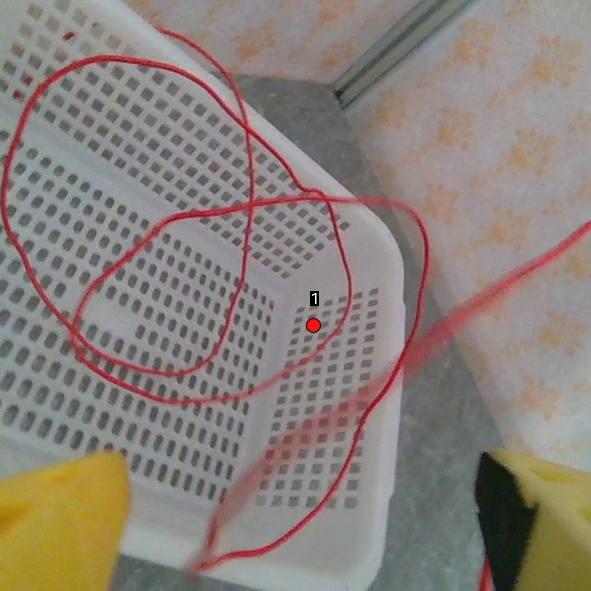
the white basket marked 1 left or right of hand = right
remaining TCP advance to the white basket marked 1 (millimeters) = 275
